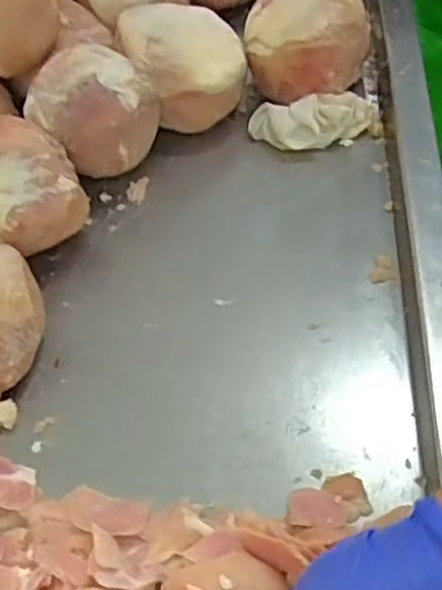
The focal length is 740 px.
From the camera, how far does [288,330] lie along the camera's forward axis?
644 millimetres

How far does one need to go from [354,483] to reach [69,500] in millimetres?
214

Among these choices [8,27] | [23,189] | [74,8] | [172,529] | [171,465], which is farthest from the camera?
[74,8]

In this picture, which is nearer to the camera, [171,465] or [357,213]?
[171,465]

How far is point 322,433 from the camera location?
58.2 cm

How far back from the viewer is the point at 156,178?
77.4cm

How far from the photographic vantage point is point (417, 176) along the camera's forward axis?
668 mm

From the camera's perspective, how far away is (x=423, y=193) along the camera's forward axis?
65.5 centimetres

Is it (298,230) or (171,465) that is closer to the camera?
(171,465)

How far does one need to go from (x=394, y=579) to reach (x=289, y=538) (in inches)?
5.02

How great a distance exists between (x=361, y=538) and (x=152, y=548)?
0.165m

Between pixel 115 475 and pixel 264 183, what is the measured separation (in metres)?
0.322

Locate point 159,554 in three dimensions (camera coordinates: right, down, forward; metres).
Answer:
(-0.043, 0.181, 0.518)

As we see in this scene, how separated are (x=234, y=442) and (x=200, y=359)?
8.5 cm

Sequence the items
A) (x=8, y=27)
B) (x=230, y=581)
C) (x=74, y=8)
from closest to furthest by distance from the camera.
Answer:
(x=230, y=581), (x=8, y=27), (x=74, y=8)

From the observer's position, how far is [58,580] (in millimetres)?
499

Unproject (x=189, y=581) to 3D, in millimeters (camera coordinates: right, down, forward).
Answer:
(-21, 186, 482)

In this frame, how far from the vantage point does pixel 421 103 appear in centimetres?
73.9

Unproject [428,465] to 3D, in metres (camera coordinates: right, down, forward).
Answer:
(0.154, 0.127, 0.551)

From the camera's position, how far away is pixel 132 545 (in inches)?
20.99

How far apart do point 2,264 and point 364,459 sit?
330 mm

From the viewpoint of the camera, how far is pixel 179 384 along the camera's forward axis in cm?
63.2
